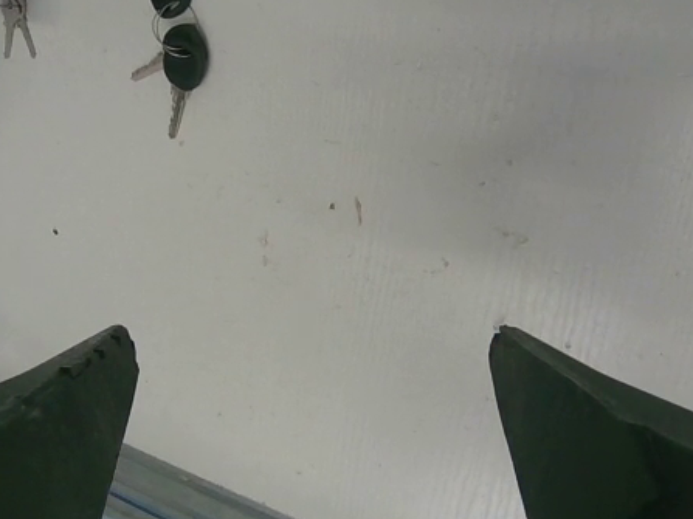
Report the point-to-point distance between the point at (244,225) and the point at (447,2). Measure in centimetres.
about 17.3cm
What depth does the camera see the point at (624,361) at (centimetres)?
about 30.4cm
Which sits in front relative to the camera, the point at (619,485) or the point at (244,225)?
the point at (619,485)
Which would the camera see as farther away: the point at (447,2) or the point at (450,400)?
the point at (450,400)
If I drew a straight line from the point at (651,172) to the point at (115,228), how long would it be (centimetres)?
about 33.6cm
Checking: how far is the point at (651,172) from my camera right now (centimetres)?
about 27.6cm
